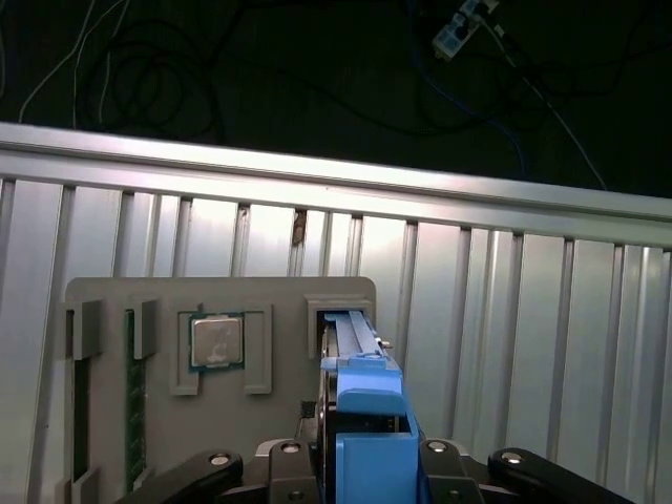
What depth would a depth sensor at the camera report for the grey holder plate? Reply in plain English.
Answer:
Close to 27.2 centimetres.
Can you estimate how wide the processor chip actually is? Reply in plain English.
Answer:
My estimate is 3.2 centimetres.
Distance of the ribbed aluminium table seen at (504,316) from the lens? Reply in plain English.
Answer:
Maybe 30.1 centimetres.
